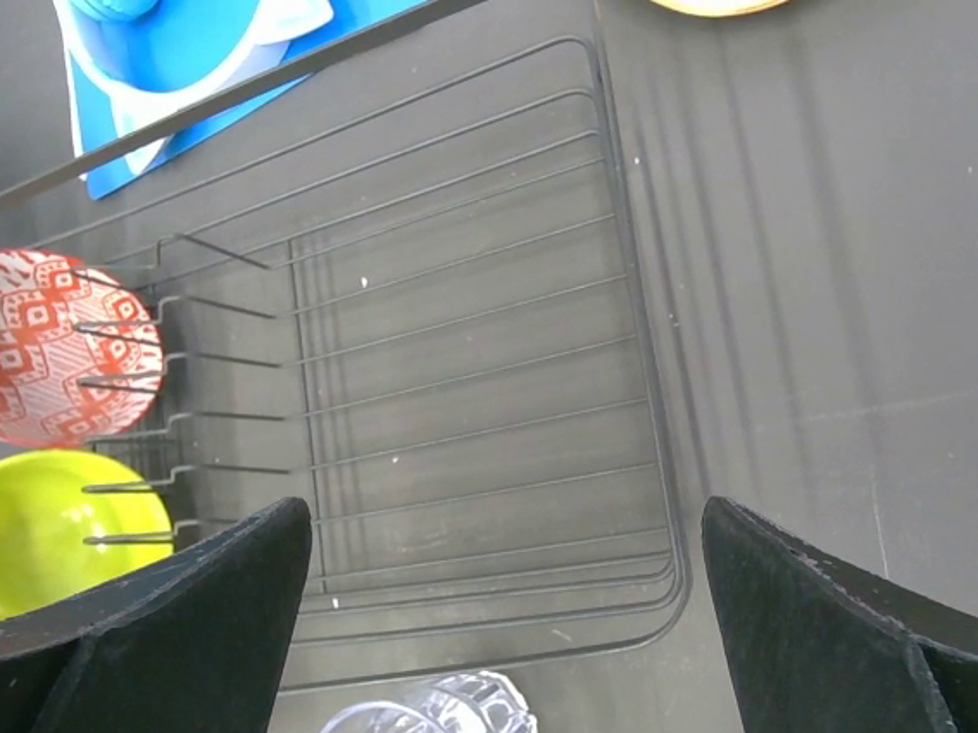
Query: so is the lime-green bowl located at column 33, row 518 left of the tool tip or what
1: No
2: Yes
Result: 2
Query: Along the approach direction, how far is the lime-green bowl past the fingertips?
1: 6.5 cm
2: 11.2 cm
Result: 2
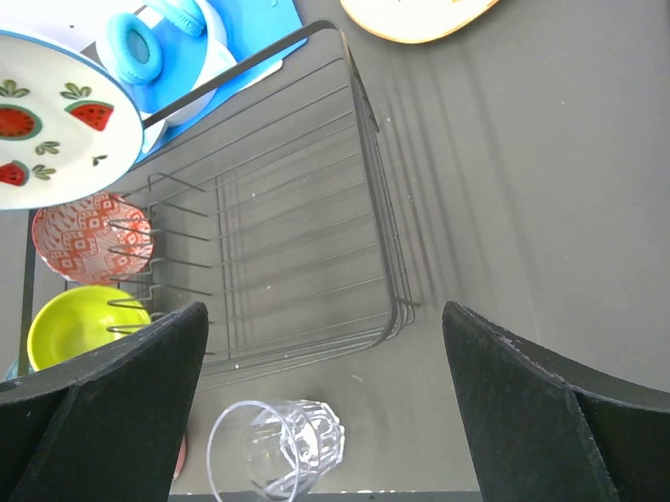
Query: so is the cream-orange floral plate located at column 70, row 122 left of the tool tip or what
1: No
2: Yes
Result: 2
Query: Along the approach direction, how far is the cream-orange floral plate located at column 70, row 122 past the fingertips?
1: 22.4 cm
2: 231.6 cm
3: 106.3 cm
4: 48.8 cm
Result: 1
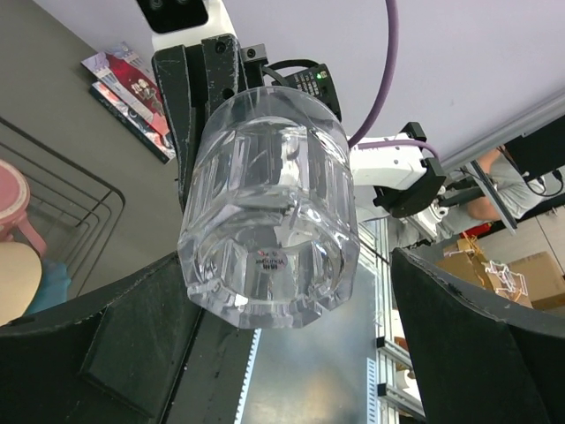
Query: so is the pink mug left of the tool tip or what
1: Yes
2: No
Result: 1
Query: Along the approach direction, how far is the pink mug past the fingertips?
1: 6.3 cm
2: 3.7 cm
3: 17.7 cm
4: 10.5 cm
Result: 3
